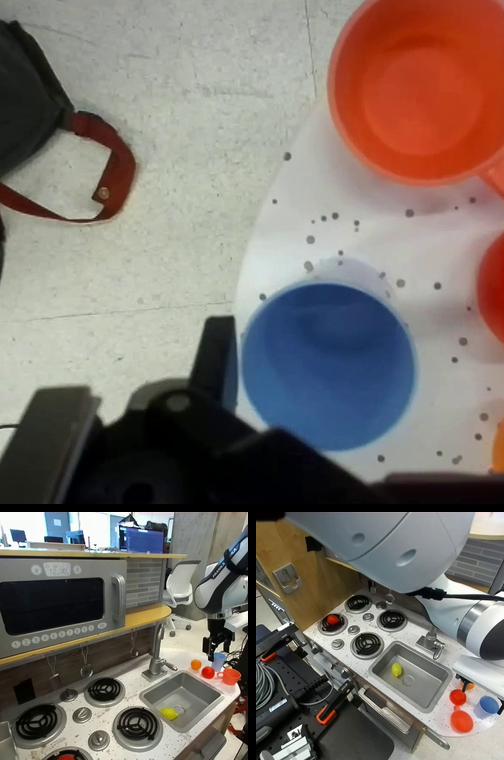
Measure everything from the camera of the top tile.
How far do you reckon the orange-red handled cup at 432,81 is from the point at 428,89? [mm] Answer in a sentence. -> The point at 428,89 lies at a distance from the orange-red handled cup at 432,81 of about 3 mm.
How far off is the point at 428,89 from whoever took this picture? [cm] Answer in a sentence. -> The z-distance from the camera to the point at 428,89 is 21.0 cm.
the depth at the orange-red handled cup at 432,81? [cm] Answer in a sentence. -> The estimated depth of the orange-red handled cup at 432,81 from the camera is 20.9 cm.
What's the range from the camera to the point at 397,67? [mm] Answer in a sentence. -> From where the picture was taken, the point at 397,67 is about 210 mm away.
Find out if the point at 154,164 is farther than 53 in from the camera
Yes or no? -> No
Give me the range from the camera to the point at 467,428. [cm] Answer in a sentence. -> The z-distance from the camera to the point at 467,428 is 22.4 cm.
